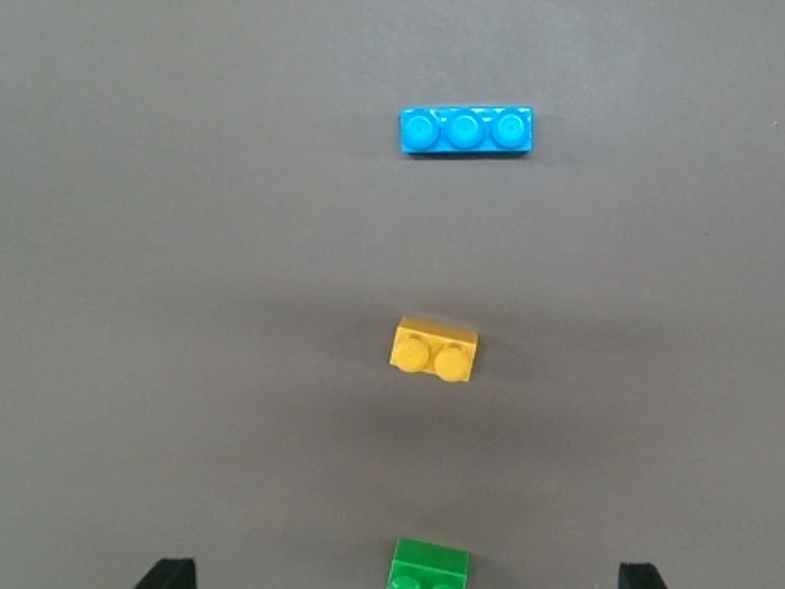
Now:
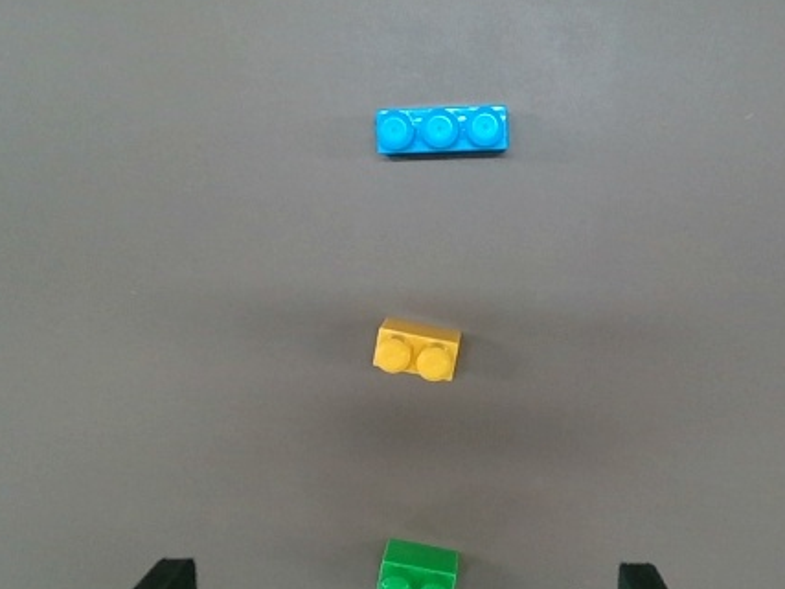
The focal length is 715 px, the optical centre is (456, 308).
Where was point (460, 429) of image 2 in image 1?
[474, 430]
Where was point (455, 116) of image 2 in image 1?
[480, 117]
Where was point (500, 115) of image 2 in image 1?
[526, 116]
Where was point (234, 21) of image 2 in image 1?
[259, 14]
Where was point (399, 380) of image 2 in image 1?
[415, 379]
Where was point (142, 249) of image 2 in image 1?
[159, 242]
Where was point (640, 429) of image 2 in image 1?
[654, 434]
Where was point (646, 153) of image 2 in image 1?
[669, 158]
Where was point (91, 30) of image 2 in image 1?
[113, 19]
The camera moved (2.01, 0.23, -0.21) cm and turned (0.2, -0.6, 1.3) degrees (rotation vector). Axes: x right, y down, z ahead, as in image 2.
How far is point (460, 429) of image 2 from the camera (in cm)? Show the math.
Match in image 1: (474, 430)
Lens distortion: small
With the camera's turn undone = (474, 430) rotated by (-0.2, 0.6, -1.3) degrees = (484, 432)
Disparity in x = 484 − 460 = 24 px
Pixels from centre = 484 − 456 = 28 px
Depth = (focal length × move right − pixels from centre × move ahead) / disparity = (715 × 2.01 − 28 × (-0.21)) / 24 = (1437.15 − (-5.88)) / 24 = 1443.03 / 24 = 60.1 cm
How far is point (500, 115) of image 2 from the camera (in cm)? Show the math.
Match in image 1: (526, 116)
Lens distortion: small
With the camera's turn undone = (526, 116) rotated by (-0.2, 0.6, -1.3) degrees = (529, 117)
Disparity in x = 529 − 500 = 29 px
Pixels from centre = 529 − 456 = 73 px
Depth = (focal length × move right − pixels from centre × move ahead) / disparity = (715 × 2.01 − 73 × (-0.21)) / 29 = (1437.15 − (-15.33)) / 29 = 1452.48 / 29 = 50.1 cm
